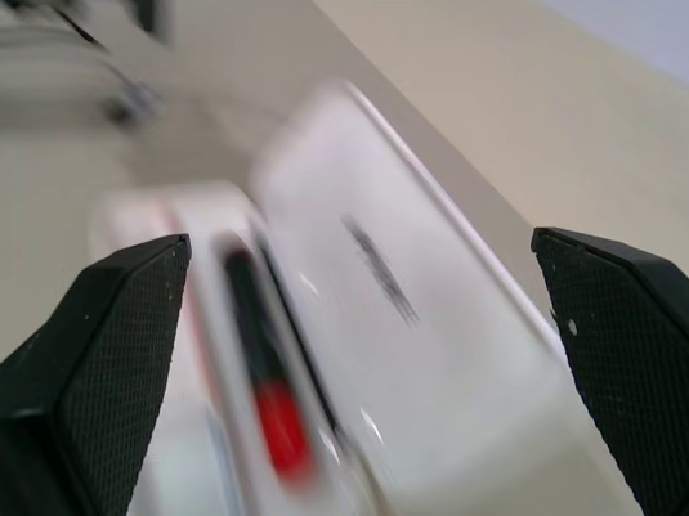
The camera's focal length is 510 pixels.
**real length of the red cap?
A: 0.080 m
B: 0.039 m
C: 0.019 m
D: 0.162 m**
B

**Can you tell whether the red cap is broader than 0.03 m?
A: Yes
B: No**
B

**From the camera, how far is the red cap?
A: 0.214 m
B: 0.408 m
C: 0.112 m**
A

